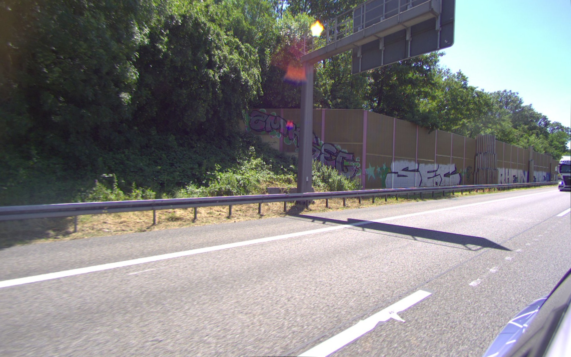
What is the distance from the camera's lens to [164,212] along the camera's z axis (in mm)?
10186

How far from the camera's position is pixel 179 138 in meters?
16.1

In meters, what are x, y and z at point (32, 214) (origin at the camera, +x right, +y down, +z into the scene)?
(-5.84, 0.88, 6.92)

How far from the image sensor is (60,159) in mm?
11437

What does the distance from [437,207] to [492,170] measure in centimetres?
2913

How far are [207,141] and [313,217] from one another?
31.3 feet

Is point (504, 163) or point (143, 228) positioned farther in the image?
point (504, 163)

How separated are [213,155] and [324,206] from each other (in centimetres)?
645

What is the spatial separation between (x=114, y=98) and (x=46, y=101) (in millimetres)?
2072

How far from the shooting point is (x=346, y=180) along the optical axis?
17.4 metres

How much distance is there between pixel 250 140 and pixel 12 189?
11.8 meters

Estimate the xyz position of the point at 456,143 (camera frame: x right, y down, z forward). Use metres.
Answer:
(18.79, -3.29, 31.73)

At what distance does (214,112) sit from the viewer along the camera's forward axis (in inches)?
697

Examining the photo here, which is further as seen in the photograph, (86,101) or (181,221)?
(86,101)

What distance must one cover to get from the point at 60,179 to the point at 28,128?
2.84 m

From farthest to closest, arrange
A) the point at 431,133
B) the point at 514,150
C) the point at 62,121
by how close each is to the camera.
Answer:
1. the point at 514,150
2. the point at 431,133
3. the point at 62,121

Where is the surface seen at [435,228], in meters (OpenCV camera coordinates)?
(4.32, 1.44, 8.27)

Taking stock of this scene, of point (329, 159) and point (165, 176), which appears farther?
point (329, 159)

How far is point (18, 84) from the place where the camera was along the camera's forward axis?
11.3 metres

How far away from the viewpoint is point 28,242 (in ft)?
21.4

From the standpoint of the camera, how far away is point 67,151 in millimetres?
10713

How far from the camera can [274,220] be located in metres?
9.58

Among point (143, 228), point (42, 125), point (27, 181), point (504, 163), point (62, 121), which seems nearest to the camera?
point (143, 228)
